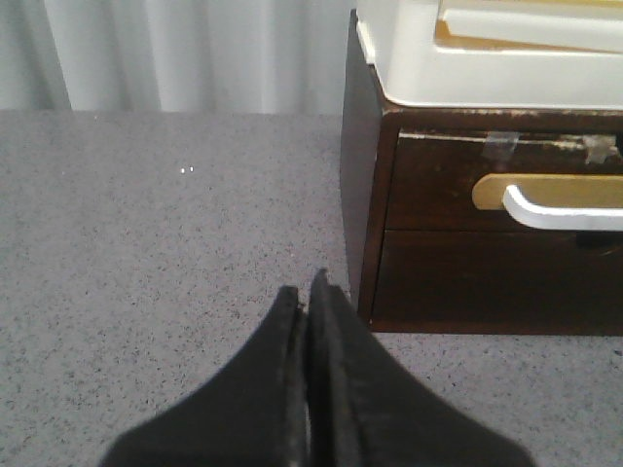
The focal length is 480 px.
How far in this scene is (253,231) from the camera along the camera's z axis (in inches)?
20.68

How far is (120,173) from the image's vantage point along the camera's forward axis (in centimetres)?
61.4

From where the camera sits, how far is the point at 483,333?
0.41 metres

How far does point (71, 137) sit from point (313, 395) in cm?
70.3

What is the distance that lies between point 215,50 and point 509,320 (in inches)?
21.32

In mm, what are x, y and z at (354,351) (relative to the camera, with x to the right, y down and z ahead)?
(7, 24, 81)

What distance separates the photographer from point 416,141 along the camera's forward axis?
30.2cm

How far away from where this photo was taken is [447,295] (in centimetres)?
38.4

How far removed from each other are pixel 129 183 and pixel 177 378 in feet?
0.98

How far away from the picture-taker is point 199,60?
28.06 inches

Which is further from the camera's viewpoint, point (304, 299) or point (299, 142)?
point (299, 142)

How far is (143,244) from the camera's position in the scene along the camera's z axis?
50.4cm

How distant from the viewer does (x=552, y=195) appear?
0.32 m

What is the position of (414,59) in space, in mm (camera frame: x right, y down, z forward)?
(60, -89, 281)

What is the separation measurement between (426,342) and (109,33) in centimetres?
60.0

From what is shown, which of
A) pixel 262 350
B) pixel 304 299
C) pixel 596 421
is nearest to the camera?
pixel 262 350

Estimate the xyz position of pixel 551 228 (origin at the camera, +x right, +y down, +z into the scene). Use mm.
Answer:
(149, 10, 299)

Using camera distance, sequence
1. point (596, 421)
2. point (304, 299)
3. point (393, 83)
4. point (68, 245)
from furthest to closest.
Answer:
point (68, 245), point (304, 299), point (596, 421), point (393, 83)

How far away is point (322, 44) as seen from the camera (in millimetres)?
705

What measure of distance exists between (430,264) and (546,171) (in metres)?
0.10

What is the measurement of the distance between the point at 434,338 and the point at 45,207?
45.0cm

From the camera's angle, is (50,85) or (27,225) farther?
(50,85)
